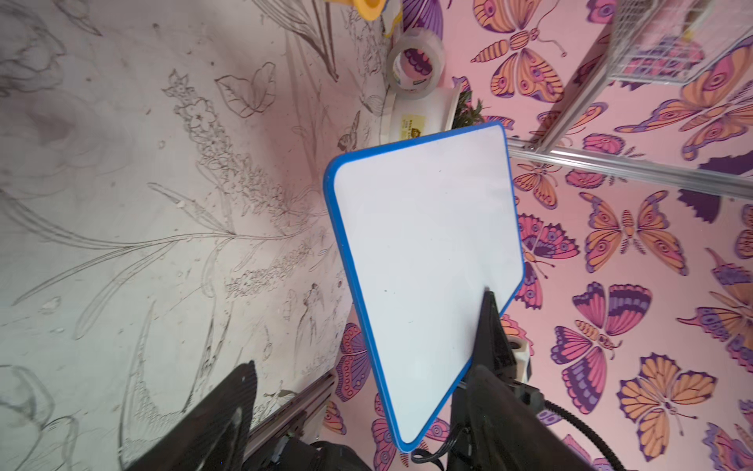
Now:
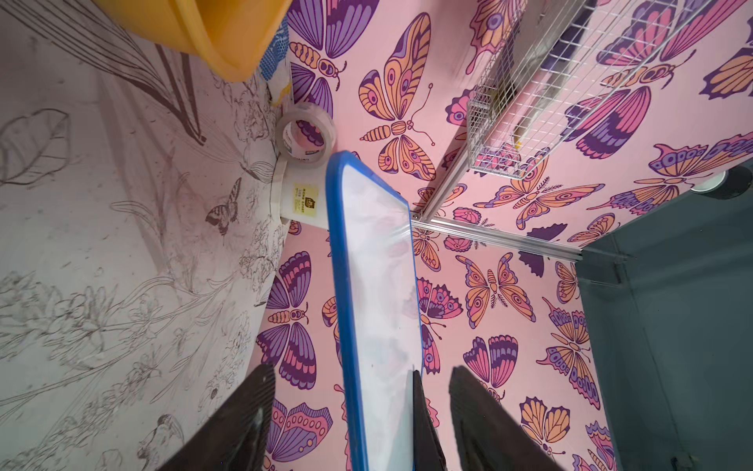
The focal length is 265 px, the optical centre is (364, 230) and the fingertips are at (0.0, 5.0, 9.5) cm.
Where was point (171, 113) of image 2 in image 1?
[319, 56]
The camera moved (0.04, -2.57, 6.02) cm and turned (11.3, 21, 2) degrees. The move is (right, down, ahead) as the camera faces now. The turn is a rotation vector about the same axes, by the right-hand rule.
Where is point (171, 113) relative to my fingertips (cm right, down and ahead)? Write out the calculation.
Same point in image 1: (319, 56)
Lens distortion: small
Corrected for the turn = (319, 56) rotated by (-11.3, -21, -2) degrees = (213, 109)
Disparity in x = 213 - 171 = 42 px
Pixels from centre = 213 - 364 = -151 px
Depth = (focal length * move right - pixels from centre * move ahead) / disparity = (265 * 0.04 - (-151) * 6.02) / 42 = (10.6 - (-909.02)) / 42 = 919.62 / 42 = 21.9 cm
Right of the camera: about -16.0 cm
Down from the camera: about -9.1 cm
Offset = (right, down, depth) - fingertips = (-16.0, -9.1, 21.9) - (0.0, 5.0, 9.5) = (-16.0, -14.1, 12.4) cm
Between the fingers? no
